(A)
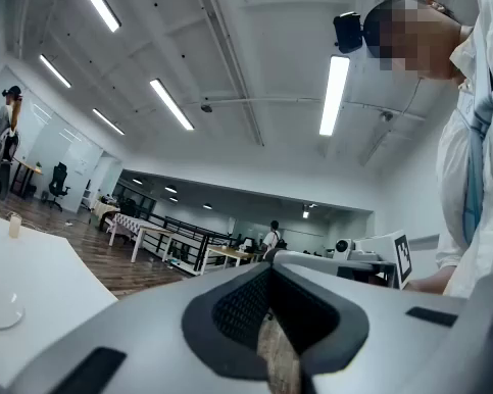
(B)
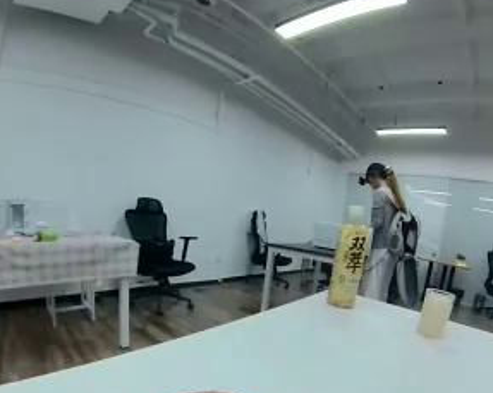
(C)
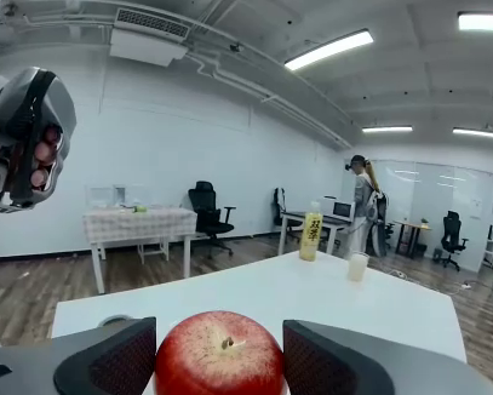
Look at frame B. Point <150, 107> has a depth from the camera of 2.78 m.
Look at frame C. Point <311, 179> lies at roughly 4.95 m from the camera.
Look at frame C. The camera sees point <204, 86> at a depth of 2.87 m.
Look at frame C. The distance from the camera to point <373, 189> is 1.98 m.
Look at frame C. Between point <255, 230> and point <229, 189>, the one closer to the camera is point <229, 189>.
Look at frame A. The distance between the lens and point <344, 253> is 0.17 m.
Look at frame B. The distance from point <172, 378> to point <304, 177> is 5.02 m.
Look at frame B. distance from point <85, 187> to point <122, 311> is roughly 1.36 m
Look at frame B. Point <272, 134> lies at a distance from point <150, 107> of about 2.09 m.
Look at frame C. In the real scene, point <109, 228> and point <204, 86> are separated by 2.71 m, point to point.
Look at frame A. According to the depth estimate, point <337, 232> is 4.42 m from the camera.
